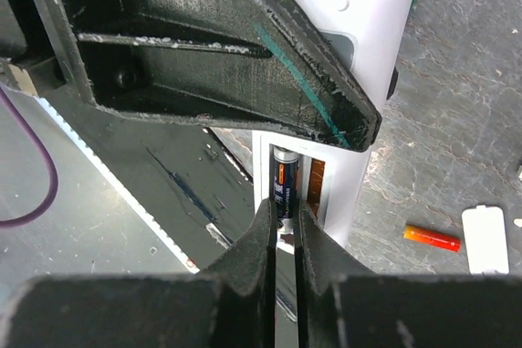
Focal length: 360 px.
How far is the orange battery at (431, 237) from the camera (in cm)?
26.7
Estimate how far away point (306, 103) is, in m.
0.09
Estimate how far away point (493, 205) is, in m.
0.26
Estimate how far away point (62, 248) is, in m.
0.42
